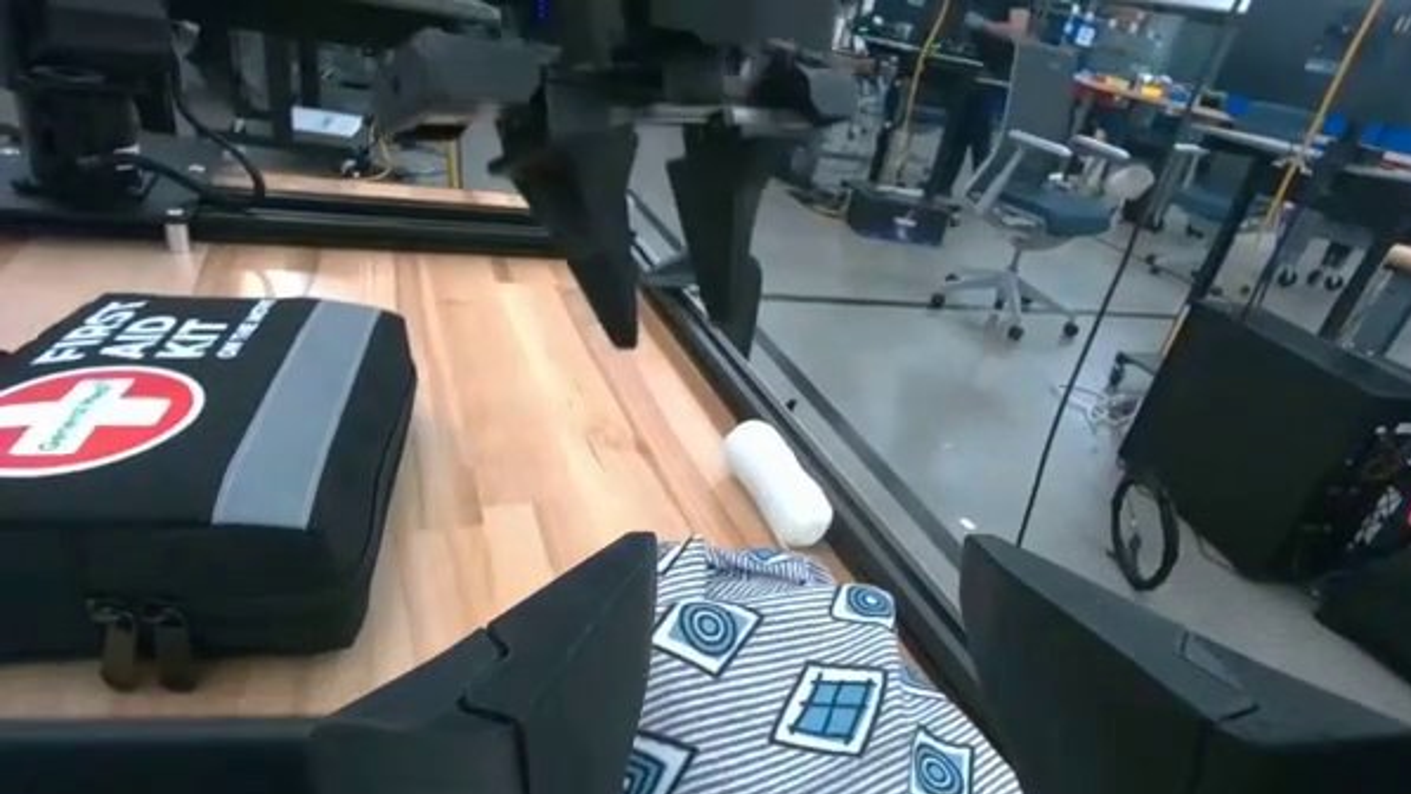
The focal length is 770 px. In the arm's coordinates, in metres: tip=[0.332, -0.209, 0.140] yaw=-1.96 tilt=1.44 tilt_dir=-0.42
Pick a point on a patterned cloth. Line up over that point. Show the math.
Patterned cloth: pixel (807, 755)
Going straight down, the gripper lands at: (755, 758)
Error right in the image ≈ 0.010 m
Error up in the image ≈ 0.004 m
Image right, in the arm's axes = (cos(yaw), sin(yaw)) = (cos(-1.96), sin(-1.96)) = (-0.379, -0.925)
Image up, in the arm's axes = (-sin(yaw), cos(yaw)) = (0.925, -0.379)
Move = error right × image right + error up × image up = 0.010 × (-0.379, -0.925) + 0.004 × (0.925, -0.379) = (0.000, -0.011) m
Goal = tip + move = (0.332, -0.209) + (0.000, -0.011) = (0.332, -0.220) m
Distance to move = √(0.000² + (-0.011)²) = 0.011 m
Lined up before the move (within 0.02 m)? 0.011 < 0.02, so yes
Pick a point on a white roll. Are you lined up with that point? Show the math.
White roll: pixel (795, 509)
Going straight down, the gripper lands at: (755, 758)
Error right in the image ≈ 0.039 m
Error up in the image ≈ 0.210 m
Image right, in the arm's axes = (cos(yaw), sin(yaw)) = (cos(-1.96), sin(-1.96)) = (-0.379, -0.925)
Image up, in the arm's axes = (-sin(yaw), cos(yaw)) = (0.925, -0.379)
Move = error right × image right + error up × image up = 0.039 × (-0.379, -0.925) + 0.210 × (0.925, -0.379) = (0.179, -0.116) m
Goal = tip + move = (0.332, -0.209) + (0.179, -0.116) = (0.511, -0.325) m
Distance to move = √(0.179² + (-0.116)²) = 0.213 m
Lined up (within 0.02 m)? 0.213 ≥ 0.02, so no
